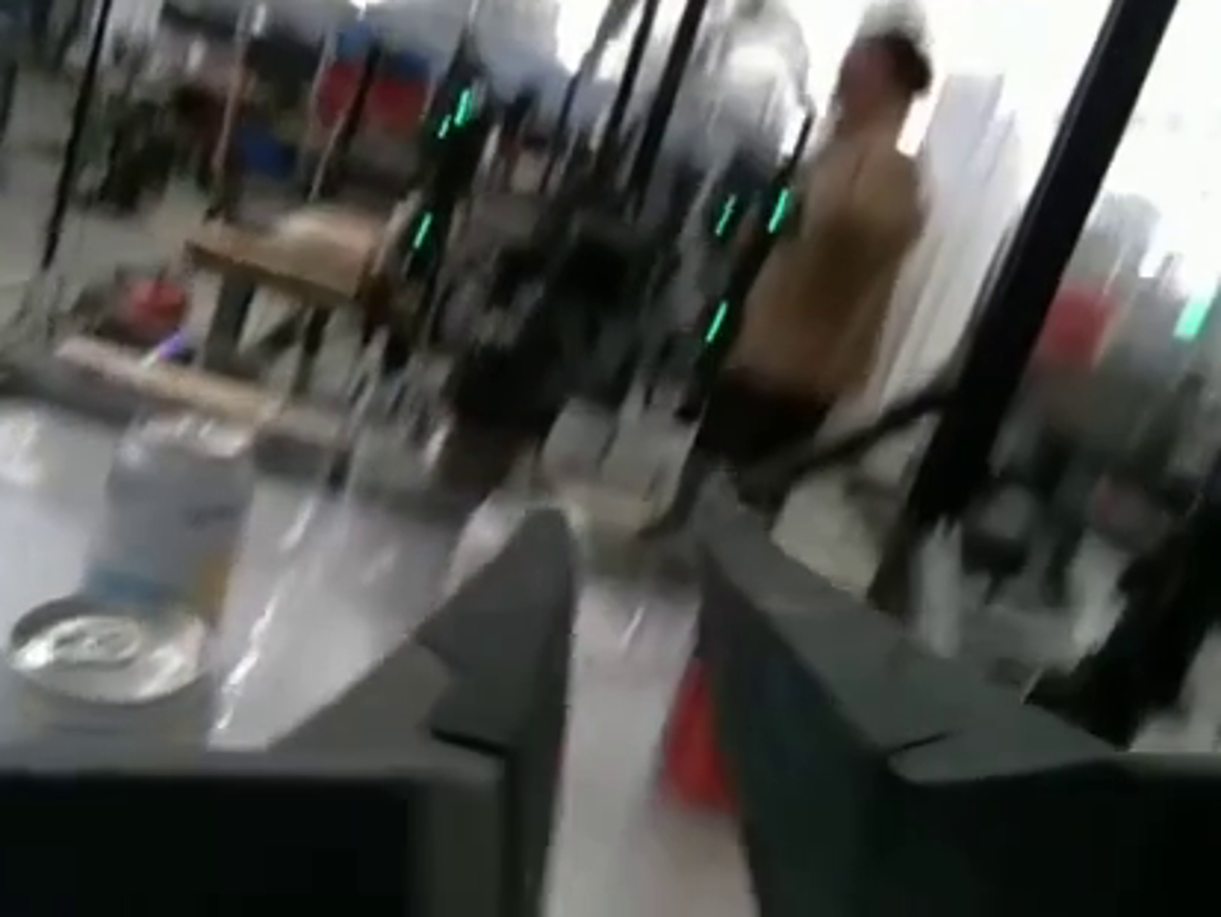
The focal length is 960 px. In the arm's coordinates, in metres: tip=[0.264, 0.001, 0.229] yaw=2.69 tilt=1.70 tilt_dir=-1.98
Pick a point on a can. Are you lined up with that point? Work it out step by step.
Can: at (98, 670)
Where the gripper would land if lowered straight down: below the image
Offset right in the image: about -0.108 m
Offset up in the image: about 0.139 m
Image right, in the arm's axes = (cos(yaw), sin(yaw)) = (cos(2.69), sin(2.69)) = (-0.900, 0.436)
Image up, in the arm's axes = (-sin(yaw), cos(yaw)) = (-0.436, -0.900)
Move = offset right * image right + offset up * image up = -0.108 * (-0.900, 0.436) + 0.139 * (-0.436, -0.900) = (0.037, -0.172) m
Target = tip + move = (0.264, 0.001) + (0.037, -0.172) = (0.301, -0.171) m
Distance to move = sqrt(0.037^2 + (-0.172)^2) = 0.176 m
Lined up (within 0.02 m)? 0.176 >= 0.02, so no
